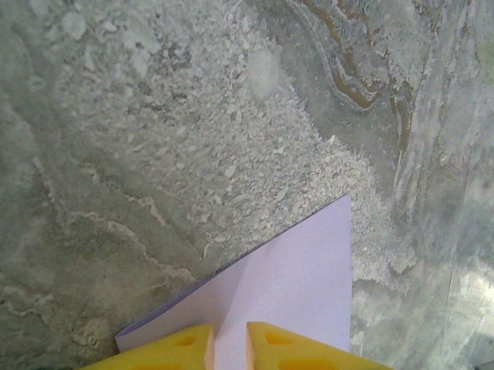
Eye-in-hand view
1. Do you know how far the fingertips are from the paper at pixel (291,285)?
3.4 centimeters.
